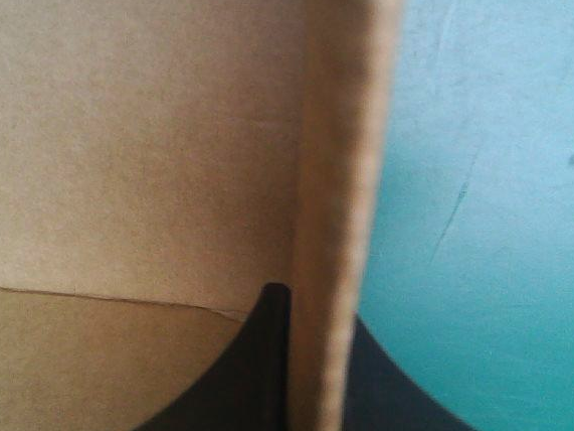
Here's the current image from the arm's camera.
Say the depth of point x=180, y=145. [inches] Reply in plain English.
Point x=180, y=145 sits 6.7 inches from the camera.
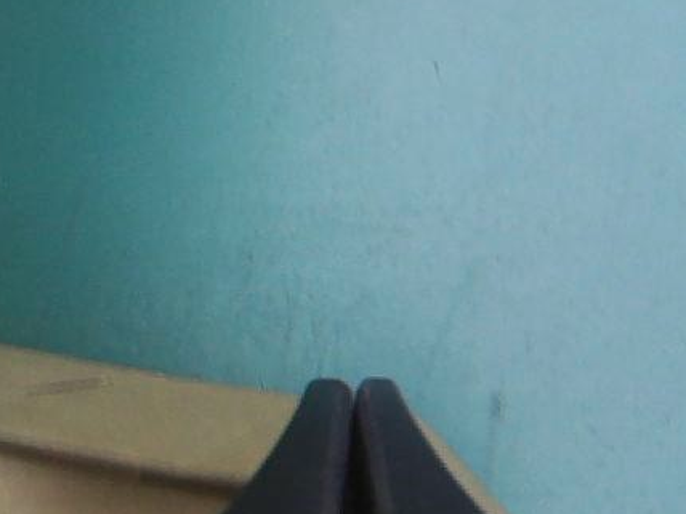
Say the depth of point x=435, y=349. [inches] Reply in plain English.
Point x=435, y=349 sits 13.2 inches from the camera.
